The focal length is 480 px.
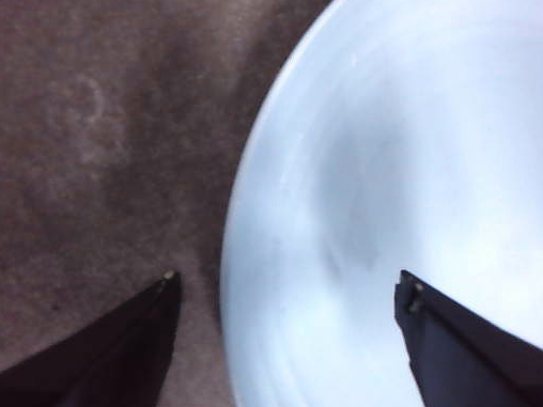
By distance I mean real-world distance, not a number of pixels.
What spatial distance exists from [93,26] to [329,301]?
98 mm

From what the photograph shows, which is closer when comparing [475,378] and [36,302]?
[475,378]

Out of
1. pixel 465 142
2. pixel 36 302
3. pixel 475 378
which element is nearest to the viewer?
pixel 475 378

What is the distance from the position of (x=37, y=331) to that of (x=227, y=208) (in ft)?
0.187

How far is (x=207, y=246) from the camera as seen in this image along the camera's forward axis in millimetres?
136

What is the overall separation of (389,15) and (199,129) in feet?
0.199

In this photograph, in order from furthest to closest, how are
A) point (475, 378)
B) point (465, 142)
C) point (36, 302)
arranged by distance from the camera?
point (465, 142) > point (36, 302) > point (475, 378)

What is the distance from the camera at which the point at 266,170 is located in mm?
130

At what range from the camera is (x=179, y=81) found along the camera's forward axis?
0.131 m

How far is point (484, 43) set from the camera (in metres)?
0.145

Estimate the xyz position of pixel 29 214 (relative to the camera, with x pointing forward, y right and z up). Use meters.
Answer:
(0.125, -0.061, -0.003)

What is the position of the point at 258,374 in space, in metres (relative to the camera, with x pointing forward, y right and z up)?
(0.135, -0.004, -0.047)

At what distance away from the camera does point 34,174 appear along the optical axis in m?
0.125

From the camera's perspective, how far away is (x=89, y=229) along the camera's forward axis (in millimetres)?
129

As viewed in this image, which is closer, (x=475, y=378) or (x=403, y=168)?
(x=475, y=378)

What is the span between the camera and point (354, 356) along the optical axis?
0.475 feet

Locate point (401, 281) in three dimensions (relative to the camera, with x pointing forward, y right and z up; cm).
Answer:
(13.0, 3.5, -2.1)

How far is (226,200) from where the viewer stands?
0.136 meters

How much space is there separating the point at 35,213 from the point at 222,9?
73 millimetres

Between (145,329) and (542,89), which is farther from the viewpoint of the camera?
(542,89)

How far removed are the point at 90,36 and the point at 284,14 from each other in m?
0.053

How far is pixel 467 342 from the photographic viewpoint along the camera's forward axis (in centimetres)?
9.2
